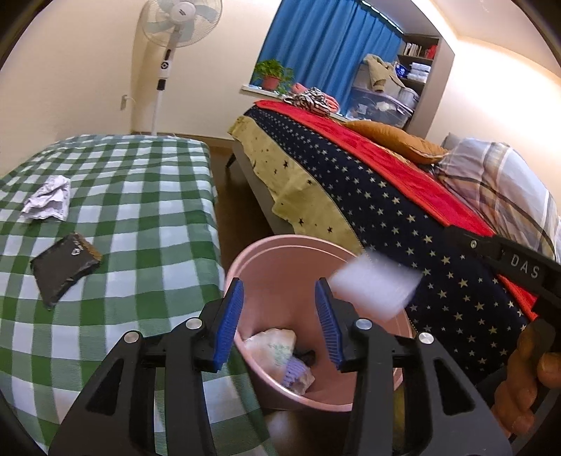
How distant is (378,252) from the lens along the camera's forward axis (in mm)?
317

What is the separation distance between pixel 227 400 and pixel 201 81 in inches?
62.09

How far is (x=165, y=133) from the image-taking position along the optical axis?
1.257m

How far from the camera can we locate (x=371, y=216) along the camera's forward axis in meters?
0.331

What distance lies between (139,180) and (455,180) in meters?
1.009

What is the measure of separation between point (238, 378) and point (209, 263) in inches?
4.46

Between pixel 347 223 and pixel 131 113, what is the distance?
4.848ft

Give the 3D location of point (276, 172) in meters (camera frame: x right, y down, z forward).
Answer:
(-0.012, -0.168, 0.630)

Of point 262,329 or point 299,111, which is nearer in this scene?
point 262,329

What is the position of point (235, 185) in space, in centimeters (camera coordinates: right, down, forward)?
(-24.9, -24.1, 116.4)

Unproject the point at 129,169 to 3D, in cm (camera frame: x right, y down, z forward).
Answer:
(-26.5, -10.4, 30.2)

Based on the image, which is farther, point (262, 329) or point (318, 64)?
point (318, 64)

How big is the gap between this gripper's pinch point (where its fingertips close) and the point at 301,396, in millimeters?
101

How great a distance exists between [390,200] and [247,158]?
0.746 m

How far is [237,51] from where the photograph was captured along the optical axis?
1065 mm

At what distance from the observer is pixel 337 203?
1.309ft

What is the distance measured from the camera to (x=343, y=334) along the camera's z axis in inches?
2.89

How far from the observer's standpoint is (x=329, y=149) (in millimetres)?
433

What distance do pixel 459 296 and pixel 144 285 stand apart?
351 millimetres

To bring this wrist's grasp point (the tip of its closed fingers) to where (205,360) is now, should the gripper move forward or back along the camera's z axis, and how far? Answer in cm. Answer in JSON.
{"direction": "back", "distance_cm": 7.2}

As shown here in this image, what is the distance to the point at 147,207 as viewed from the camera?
242 mm

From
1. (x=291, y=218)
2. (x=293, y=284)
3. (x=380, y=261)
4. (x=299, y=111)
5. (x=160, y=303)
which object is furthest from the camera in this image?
(x=299, y=111)

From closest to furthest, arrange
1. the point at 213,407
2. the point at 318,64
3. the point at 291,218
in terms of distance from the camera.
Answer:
the point at 213,407
the point at 291,218
the point at 318,64

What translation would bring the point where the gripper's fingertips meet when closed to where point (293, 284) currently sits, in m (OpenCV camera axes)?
(0.022, 0.056, 0.217)

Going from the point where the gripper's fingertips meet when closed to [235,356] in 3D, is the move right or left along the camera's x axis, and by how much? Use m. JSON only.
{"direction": "left", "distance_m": 0.035}

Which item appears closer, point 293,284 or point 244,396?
point 244,396

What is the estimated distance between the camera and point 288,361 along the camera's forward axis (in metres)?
0.332
